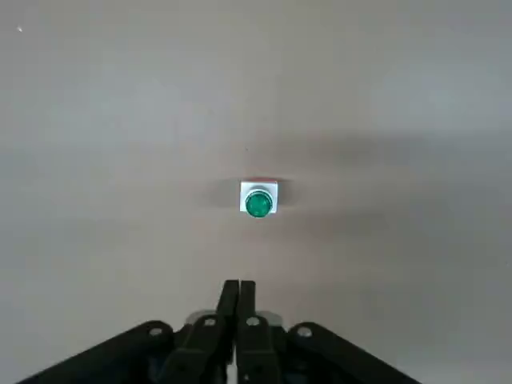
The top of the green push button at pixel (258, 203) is 6.9 centimeters above the table.
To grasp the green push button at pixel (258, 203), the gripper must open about 2.5 centimeters.
